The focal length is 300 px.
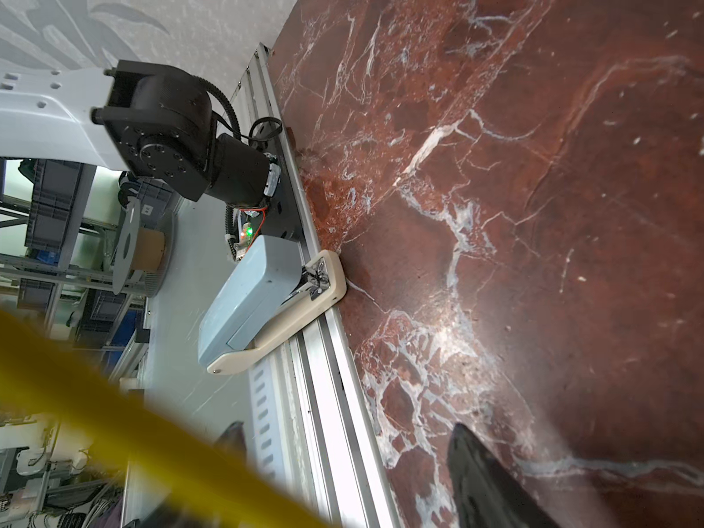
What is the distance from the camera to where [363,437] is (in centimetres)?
18.3

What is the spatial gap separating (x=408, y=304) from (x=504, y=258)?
0.190 feet

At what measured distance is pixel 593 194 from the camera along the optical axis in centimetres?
13.0

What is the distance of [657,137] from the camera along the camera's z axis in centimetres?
12.0

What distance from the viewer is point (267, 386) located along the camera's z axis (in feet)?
0.860

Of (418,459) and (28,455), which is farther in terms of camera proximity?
(28,455)

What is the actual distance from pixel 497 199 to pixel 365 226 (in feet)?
0.309

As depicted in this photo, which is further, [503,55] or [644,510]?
[503,55]

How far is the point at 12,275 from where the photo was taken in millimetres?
2061

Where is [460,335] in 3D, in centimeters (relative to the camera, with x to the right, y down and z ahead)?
(5.6, 3.5, 15.6)

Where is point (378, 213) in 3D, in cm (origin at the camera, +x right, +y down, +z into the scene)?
(1.9, -3.4, 21.7)

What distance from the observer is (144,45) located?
0.473 m

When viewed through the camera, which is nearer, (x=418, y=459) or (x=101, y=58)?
(x=418, y=459)

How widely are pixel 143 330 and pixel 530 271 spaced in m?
0.711

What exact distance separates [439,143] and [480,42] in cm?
6.2

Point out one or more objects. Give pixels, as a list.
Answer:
- lens [68, 388]

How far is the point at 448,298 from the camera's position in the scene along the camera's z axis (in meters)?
0.165

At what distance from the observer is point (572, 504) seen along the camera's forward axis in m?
0.112
